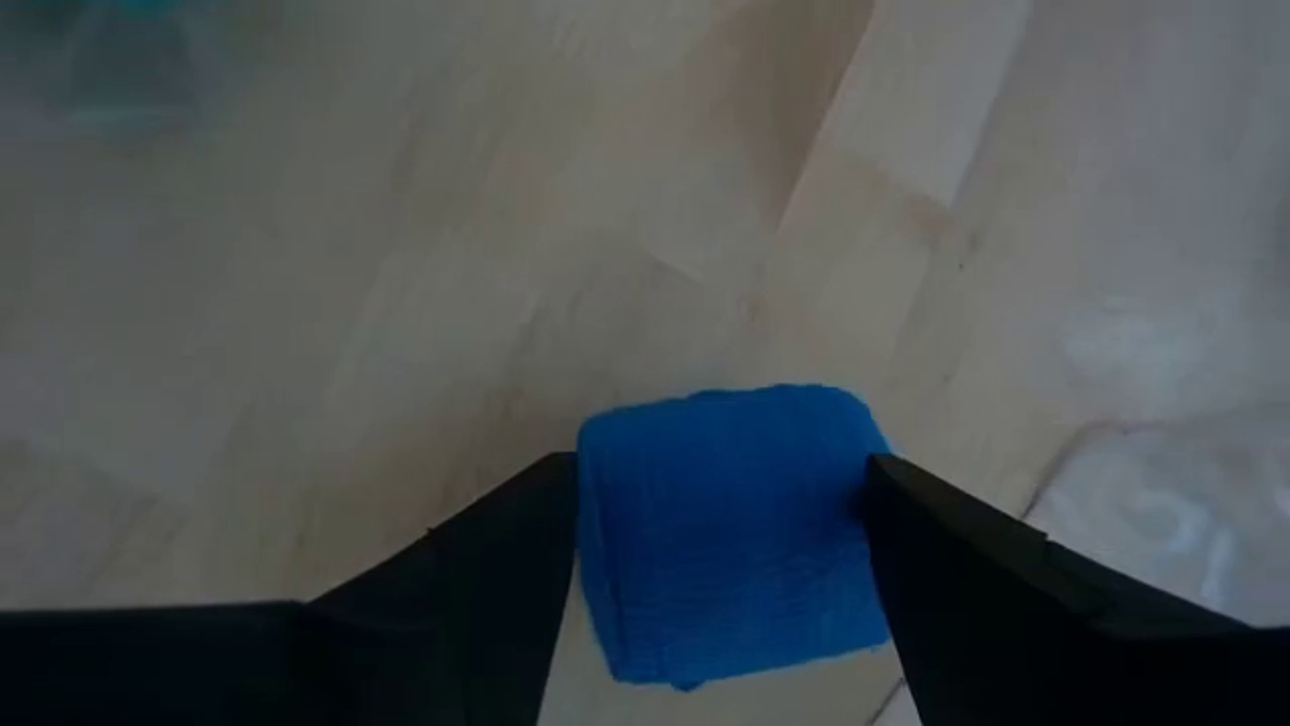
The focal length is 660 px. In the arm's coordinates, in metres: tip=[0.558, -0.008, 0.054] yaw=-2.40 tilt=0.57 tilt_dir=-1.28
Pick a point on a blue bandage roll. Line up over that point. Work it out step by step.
Blue bandage roll: pixel (730, 529)
Going straight down, the gripper lands at: (714, 477)
Offset right in the image ~ 0.002 m
Offset up in the image ~ -0.008 m
Image right, in the arm's axes = (cos(yaw), sin(yaw)) = (cos(-2.40), sin(-2.40)) = (-0.737, -0.675)
Image up, in the arm's axes = (-sin(yaw), cos(yaw)) = (0.675, -0.737)
Move = offset right * image right + offset up * image up = 0.002 * (-0.737, -0.675) + (-0.008) * (0.675, -0.737) = (-0.007, 0.005) m
Target = tip + move = (0.558, -0.008) + (-0.007, 0.005) = (0.551, -0.003) m
Length of the move = sqrt((-0.007)**2 + 0.005**2) = 0.009 m
Lined up to begin with (within 0.02 m)? 0.009 < 0.02, so yes
